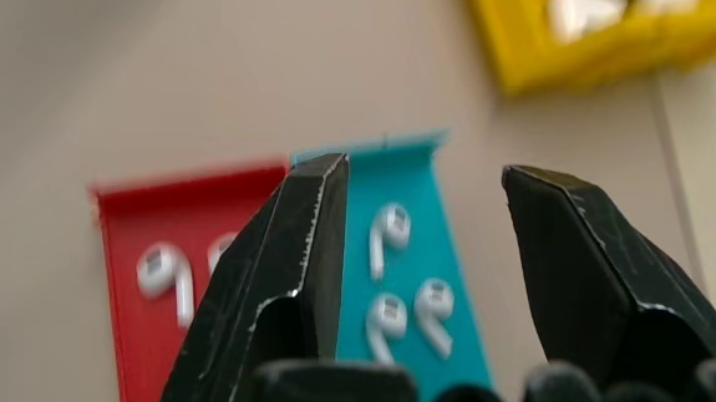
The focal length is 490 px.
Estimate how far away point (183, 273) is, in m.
0.192
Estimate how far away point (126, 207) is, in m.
0.197
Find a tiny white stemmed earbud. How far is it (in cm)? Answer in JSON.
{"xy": [436, 295], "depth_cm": 22.2}
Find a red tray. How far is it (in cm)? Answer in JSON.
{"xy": [187, 213], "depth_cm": 20.4}
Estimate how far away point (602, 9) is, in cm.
29.4
